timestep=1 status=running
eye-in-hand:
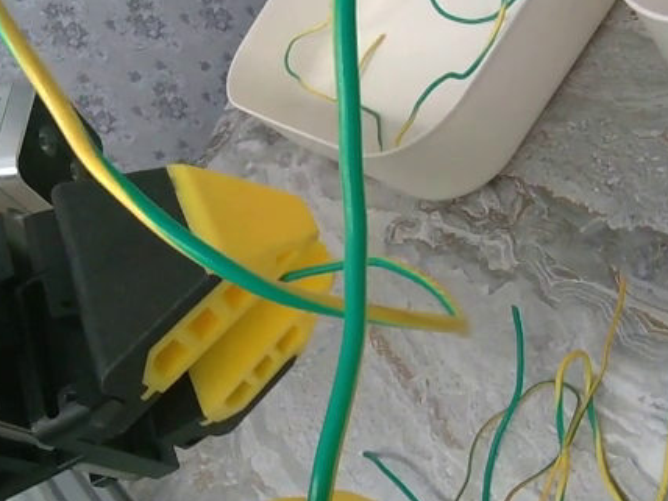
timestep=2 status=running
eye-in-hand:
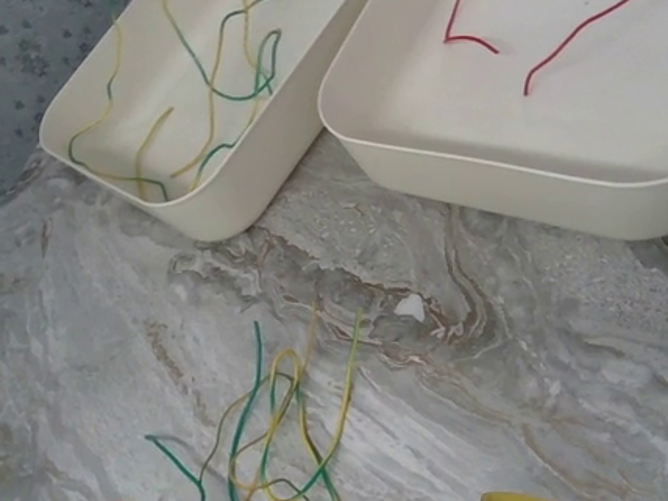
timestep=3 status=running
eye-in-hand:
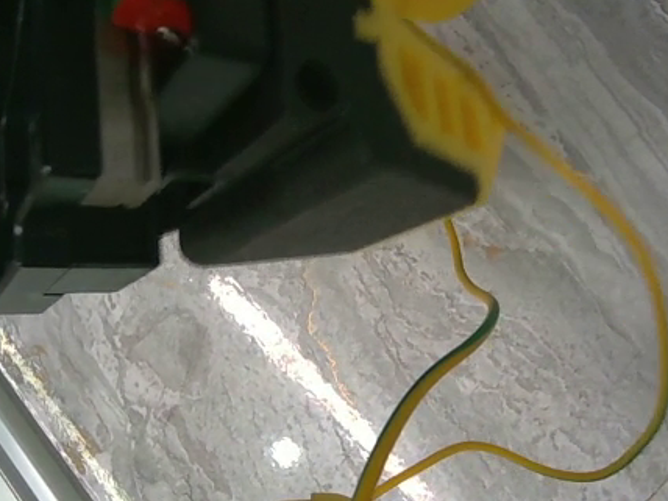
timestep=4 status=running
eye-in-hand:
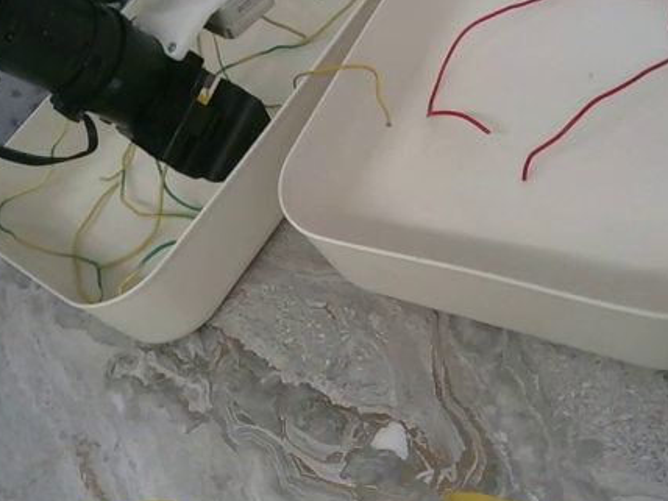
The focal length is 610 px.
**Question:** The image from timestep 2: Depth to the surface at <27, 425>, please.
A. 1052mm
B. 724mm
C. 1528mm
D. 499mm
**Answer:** D. 499mm

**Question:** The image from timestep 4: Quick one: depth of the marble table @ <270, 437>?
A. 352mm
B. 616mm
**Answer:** A. 352mm

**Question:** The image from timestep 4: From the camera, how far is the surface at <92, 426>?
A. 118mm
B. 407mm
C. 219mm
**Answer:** B. 407mm

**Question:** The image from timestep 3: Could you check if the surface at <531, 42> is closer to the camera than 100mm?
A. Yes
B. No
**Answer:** B. No

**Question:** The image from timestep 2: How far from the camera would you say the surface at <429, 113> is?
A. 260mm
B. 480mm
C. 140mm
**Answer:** B. 480mm

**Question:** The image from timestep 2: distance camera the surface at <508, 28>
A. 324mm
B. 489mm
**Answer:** B. 489mm

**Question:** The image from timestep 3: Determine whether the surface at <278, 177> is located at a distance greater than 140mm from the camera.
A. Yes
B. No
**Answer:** B. No

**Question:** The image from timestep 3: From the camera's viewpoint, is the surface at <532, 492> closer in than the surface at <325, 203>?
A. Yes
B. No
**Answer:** B. No

